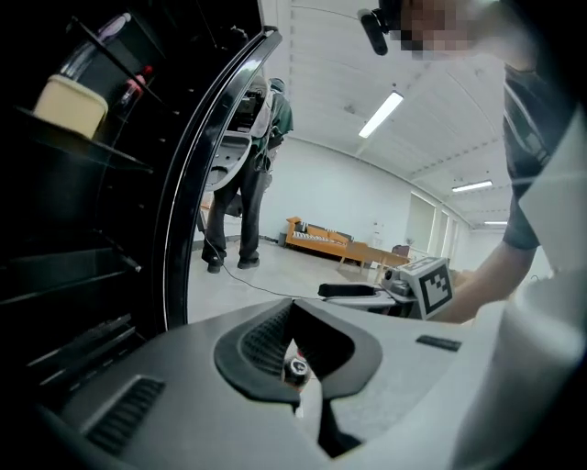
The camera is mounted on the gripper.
Operator: From where the camera sits, does the spot at (343,274) lie nearer than the spot at (394,217)?
Robot: Yes
Operator: distance the spot at (394,217) and the spot at (333,160)
(Unit: feet) A rough figure will do.
Robot: Around 8 ft
Operator: Which of the spot at (202,307) and the spot at (379,307) is at the greater distance from the camera?
Robot: The spot at (202,307)
